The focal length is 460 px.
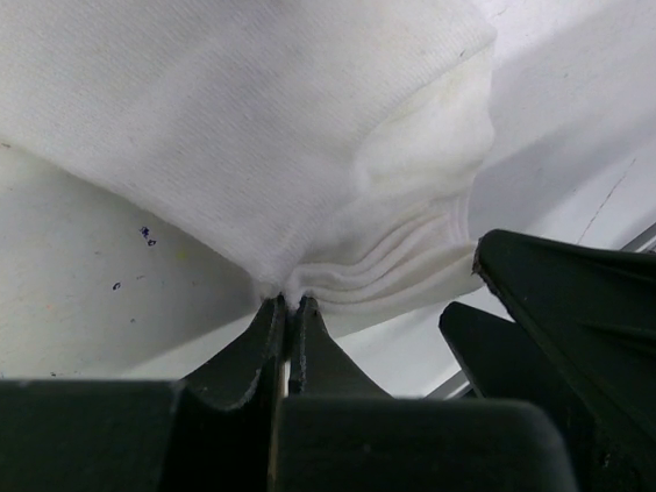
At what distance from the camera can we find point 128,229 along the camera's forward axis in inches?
4.33

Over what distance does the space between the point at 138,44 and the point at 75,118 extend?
2.0 centimetres

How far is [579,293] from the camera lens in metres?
0.122

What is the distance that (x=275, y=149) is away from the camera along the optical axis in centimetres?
12.1

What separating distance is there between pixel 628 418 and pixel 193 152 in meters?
0.116

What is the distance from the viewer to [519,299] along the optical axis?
0.123 m

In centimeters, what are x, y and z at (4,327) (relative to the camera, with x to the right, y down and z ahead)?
(-7.7, 1.9, 10.4)

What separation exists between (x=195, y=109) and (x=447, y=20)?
0.242 ft

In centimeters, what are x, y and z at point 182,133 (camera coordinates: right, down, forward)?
(-3.4, -2.6, 10.5)

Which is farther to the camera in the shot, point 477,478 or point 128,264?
point 128,264

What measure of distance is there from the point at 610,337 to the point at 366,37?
98mm

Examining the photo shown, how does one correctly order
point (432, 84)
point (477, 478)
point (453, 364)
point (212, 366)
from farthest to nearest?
point (453, 364) > point (432, 84) > point (212, 366) > point (477, 478)

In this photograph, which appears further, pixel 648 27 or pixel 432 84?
pixel 648 27

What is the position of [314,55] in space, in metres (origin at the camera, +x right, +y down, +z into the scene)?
(-0.003, -0.048, 0.115)

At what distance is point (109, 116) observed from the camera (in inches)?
3.73

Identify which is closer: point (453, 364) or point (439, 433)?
point (439, 433)

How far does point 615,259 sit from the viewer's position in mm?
125

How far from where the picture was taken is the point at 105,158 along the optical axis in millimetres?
97

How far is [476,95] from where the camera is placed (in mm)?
150

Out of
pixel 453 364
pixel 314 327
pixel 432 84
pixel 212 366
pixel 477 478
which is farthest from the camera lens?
pixel 453 364

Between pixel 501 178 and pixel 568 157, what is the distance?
0.047 m

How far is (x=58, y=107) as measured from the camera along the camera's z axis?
0.089 m
